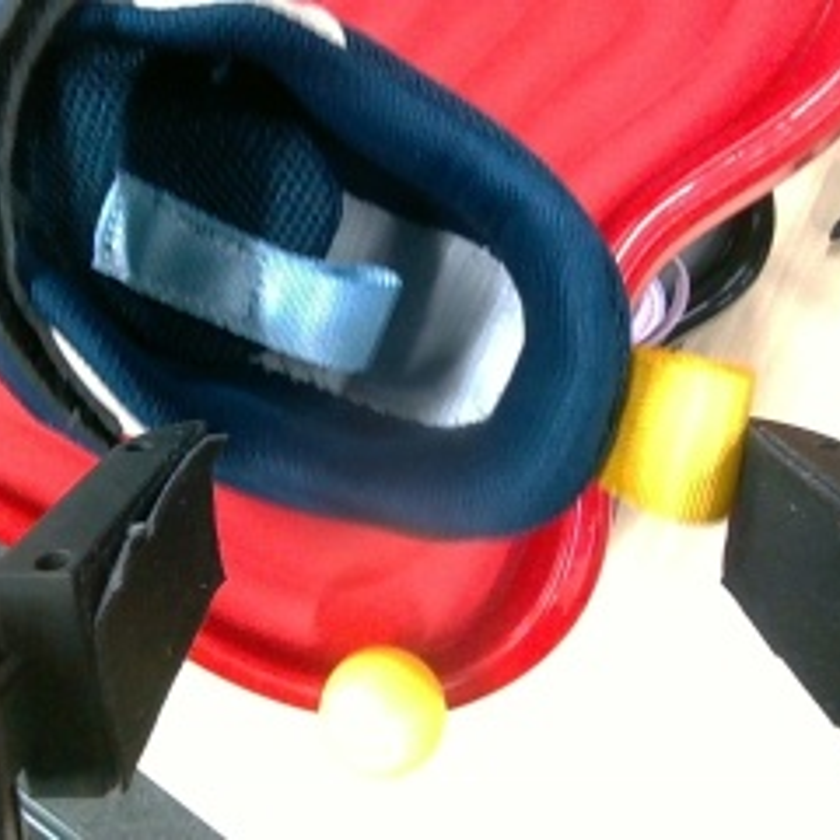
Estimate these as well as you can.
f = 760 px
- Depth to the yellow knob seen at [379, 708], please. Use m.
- Measured from the camera, the yellow knob seen at [379, 708] is 0.181 meters away.
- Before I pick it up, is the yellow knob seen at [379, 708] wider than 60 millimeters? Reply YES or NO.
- NO
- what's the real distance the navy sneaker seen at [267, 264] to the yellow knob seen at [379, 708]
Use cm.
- Going straight from the navy sneaker seen at [267, 264] to the yellow knob seen at [379, 708] covers 10.8 centimeters.
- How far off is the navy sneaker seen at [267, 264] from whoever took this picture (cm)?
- In this image, the depth of the navy sneaker seen at [267, 264] is roughly 13.7 centimeters.
